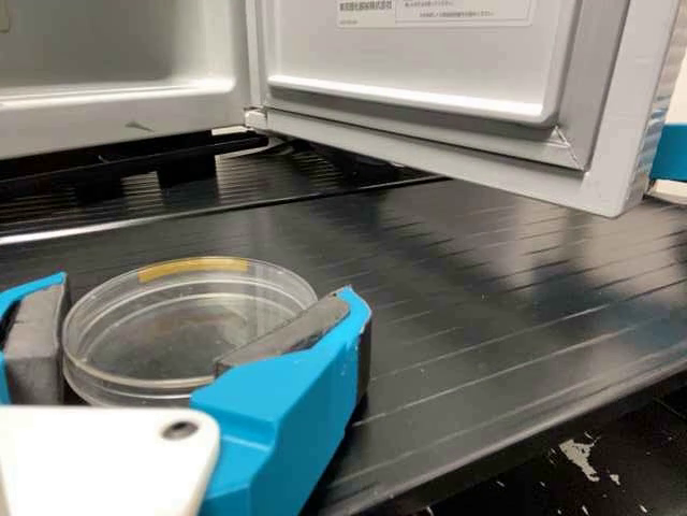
* **estimated depth of pixel (486, 417):** 6 inches
* **larger camera distance pixel (587, 178) or pixel (672, 27):** Pixel (587, 178)
* **pixel (534, 311) distance from lens:** 8 inches
* **depth to pixel (185, 113):** 16 inches
* **pixel (234, 101) range from camera:** 18 inches
